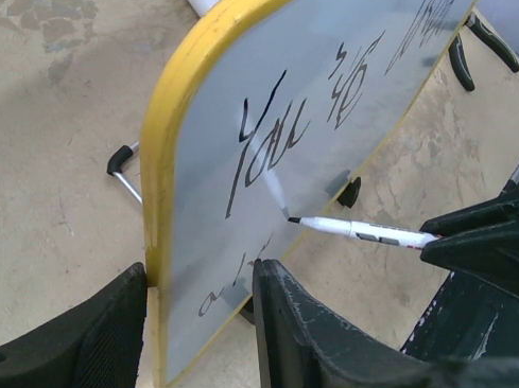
**Question:** If the robot turns its camera a little to the right, does the marker near (385, 235) move toward the middle of the view?
**Answer:** yes

**Question:** Laying a cloth over one half of the frame, left or right, which half leaves the marker near (385, 235) uncovered?
**Answer:** left

